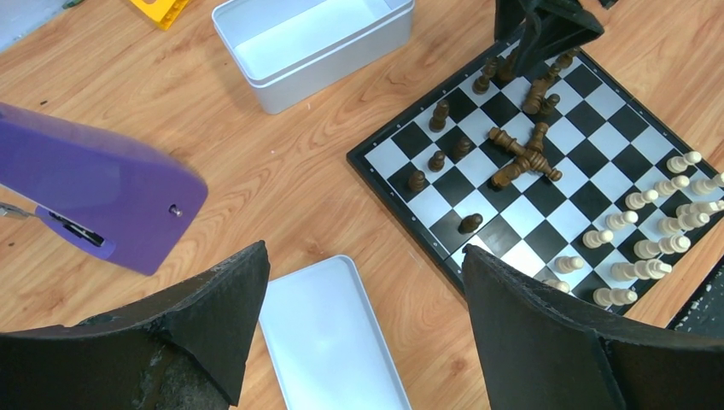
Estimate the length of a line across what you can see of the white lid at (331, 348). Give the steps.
Actual span ≈ 10.3 cm
Edges: (275, 371), (380, 329)
Apparent span = sqrt((380 - 275)^2 + (371 - 329)^2) = 113 px
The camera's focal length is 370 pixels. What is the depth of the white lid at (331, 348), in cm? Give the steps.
Distance from the camera = focal length * actual span / apparent span = 370 * 10.3 / 113 = 33.7 cm
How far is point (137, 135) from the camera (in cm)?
39.4
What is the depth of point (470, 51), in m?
0.421
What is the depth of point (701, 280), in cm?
35.8
